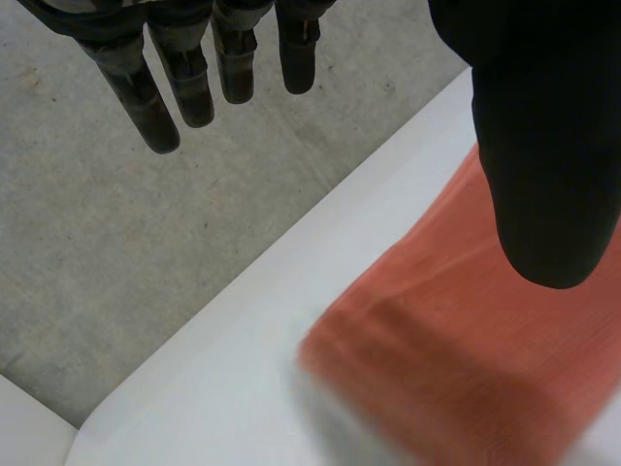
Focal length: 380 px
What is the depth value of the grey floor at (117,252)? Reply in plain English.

That's 58.9 cm.

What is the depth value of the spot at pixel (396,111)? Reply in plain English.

That's 72.3 cm.

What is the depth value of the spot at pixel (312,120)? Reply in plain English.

That's 67.0 cm.

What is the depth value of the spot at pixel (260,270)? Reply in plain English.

That's 59.5 cm.

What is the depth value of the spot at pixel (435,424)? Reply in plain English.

That's 19.7 cm.

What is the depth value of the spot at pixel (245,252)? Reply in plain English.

That's 65.6 cm.

